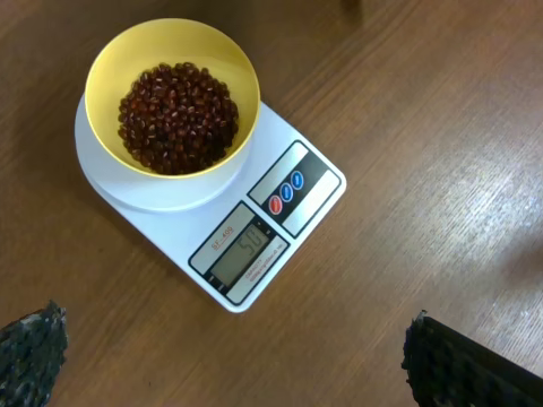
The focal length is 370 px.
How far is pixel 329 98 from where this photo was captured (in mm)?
361

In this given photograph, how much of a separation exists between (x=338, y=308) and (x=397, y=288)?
57 mm

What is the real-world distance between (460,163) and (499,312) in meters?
0.141

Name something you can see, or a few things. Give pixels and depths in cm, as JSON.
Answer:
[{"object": "display", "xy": [242, 251], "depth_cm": 30.1}, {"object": "beans", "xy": [179, 119], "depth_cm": 27.9}, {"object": "scale", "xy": [209, 222], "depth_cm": 29.7}, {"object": "bowl", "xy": [105, 62], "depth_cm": 25.0}]

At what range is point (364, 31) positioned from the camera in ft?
1.257

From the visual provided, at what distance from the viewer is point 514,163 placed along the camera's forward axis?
378 mm

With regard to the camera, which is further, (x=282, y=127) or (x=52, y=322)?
(x=282, y=127)

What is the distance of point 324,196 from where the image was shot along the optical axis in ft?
1.061

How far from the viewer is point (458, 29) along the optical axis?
0.400 m

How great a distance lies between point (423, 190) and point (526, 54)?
197 millimetres

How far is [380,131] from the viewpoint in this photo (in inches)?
14.28

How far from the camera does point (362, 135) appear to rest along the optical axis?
359mm

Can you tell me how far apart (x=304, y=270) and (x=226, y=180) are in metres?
0.106

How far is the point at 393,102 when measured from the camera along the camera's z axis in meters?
0.371

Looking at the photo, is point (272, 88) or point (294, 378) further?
point (272, 88)

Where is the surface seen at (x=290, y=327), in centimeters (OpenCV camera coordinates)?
(1.5, 10.5, 31.3)

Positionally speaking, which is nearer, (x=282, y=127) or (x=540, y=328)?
(x=282, y=127)

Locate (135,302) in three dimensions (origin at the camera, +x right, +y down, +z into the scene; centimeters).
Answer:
(-11.4, 8.2, 29.7)
